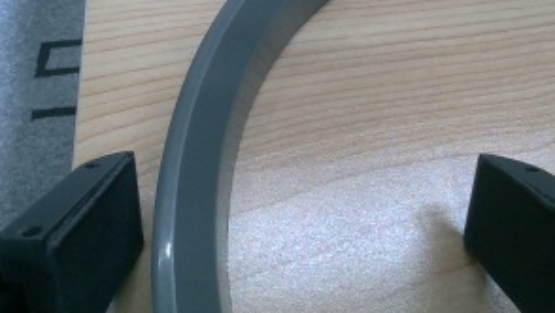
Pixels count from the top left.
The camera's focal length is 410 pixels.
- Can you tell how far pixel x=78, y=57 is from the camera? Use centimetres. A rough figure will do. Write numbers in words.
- Ninety-two centimetres.
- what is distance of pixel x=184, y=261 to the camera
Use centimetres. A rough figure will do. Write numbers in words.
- Seven centimetres.
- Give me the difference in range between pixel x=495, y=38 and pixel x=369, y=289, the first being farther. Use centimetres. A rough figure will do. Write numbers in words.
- Four centimetres.
